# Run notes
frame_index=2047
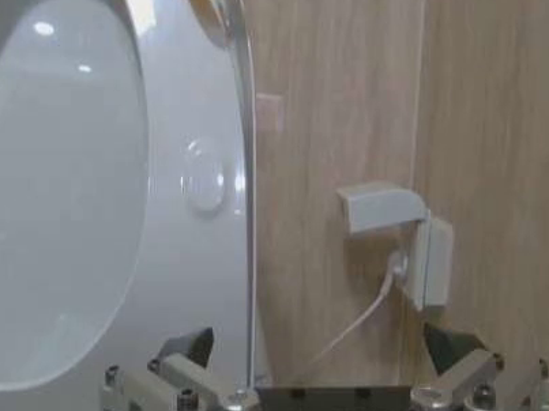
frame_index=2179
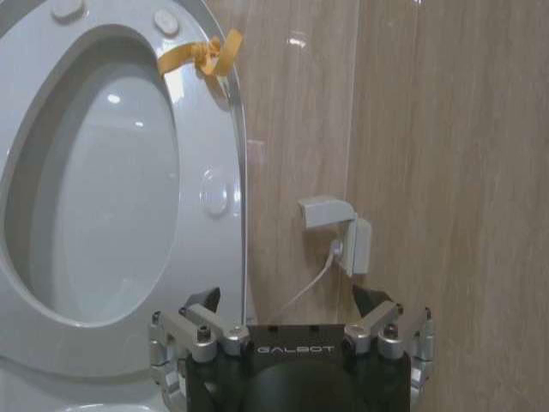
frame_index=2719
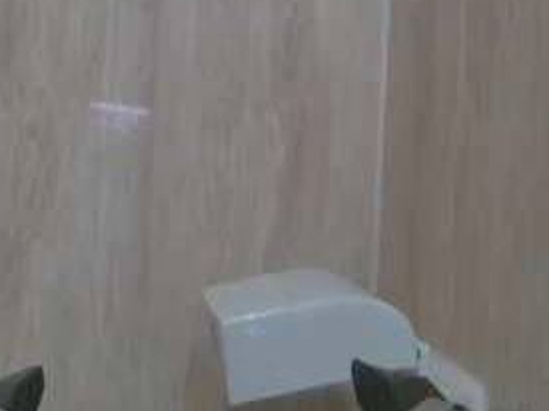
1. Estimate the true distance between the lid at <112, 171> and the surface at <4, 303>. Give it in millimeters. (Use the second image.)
Best guess: 160 mm.
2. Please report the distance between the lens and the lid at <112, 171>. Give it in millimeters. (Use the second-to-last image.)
I'd say 385 mm.
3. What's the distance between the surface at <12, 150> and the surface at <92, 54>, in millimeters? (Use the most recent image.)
Best guess: 69 mm.
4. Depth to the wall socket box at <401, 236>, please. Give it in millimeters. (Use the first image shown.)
I'd say 605 mm.
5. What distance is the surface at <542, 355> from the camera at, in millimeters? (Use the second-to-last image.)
Somewhere near 261 mm.
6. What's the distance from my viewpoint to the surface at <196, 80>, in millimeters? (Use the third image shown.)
Estimated at 417 mm.
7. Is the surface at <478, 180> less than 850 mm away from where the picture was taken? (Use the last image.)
yes
